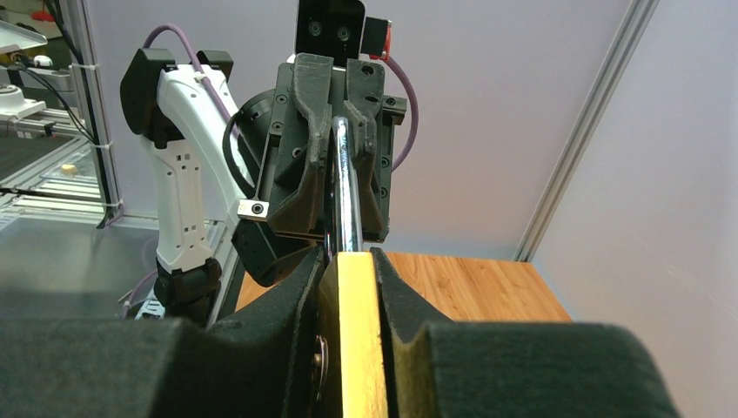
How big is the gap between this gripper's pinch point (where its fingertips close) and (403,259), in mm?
758

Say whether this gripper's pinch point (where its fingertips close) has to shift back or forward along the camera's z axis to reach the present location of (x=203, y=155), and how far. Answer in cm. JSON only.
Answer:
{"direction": "forward", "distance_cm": 20.9}

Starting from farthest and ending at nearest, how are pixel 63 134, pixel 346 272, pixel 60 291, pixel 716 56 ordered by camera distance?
pixel 63 134, pixel 60 291, pixel 716 56, pixel 346 272

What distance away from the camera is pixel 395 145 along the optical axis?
824 millimetres

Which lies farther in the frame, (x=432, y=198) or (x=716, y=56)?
(x=432, y=198)

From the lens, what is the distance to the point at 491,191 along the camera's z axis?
902 mm

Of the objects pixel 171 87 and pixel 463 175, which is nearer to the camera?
pixel 171 87

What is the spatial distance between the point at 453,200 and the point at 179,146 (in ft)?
2.089

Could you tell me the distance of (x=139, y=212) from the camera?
85.6cm

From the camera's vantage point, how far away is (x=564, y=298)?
2.779ft

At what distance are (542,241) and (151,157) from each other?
0.879m

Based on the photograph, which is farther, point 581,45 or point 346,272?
point 581,45

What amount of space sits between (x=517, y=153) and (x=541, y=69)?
18.6cm

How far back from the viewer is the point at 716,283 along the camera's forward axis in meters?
0.542

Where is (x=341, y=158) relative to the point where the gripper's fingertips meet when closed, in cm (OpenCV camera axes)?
(-0.3, -3.8, -1.1)

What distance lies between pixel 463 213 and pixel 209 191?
1.996ft

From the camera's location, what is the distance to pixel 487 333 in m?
0.033

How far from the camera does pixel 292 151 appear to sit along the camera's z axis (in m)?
0.191

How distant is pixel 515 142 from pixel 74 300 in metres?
0.912

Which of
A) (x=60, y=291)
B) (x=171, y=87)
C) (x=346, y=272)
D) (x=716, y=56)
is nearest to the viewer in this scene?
(x=346, y=272)

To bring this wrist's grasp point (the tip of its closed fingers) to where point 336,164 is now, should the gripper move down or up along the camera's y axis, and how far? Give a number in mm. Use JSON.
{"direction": "up", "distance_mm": 35}

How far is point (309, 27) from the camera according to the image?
8.93 inches

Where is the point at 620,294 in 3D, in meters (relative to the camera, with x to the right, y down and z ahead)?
(0.481, 0.165, 0.699)

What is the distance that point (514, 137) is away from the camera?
835mm

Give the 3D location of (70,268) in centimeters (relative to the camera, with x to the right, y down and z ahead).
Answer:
(-54.9, 11.5, 69.1)

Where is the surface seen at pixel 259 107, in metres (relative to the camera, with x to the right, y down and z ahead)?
(-0.079, -0.075, 0.281)

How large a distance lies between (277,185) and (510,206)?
0.843 m
